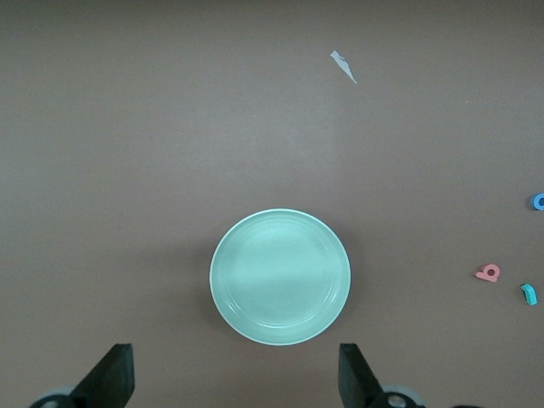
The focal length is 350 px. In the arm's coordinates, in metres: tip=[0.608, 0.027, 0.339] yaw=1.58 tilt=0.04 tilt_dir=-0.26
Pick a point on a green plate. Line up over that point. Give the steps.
Green plate: pixel (280, 265)
Going straight down, the gripper lands at: (254, 232)
Offset right in the picture ≈ 0.037 m
Offset up in the picture ≈ -0.050 m
Picture right, in the arm's axes = (cos(yaw), sin(yaw)) = (cos(1.58), sin(1.58)) = (-0.009, 1.000)
Picture up, in the arm's axes = (-sin(yaw), cos(yaw)) = (-1.000, -0.009)
Move = offset right · picture right + offset up · picture up = 0.037 · (-0.009, 1.000) + (-0.050) · (-1.000, -0.009) = (0.050, 0.037) m
Target = tip + move = (0.608, 0.027) + (0.050, 0.037) = (0.658, 0.064) m
Length of the move = √(0.050² + 0.037²) = 0.062 m
Already lined up (within 0.02 m)? 0.062 ≥ 0.02, so no
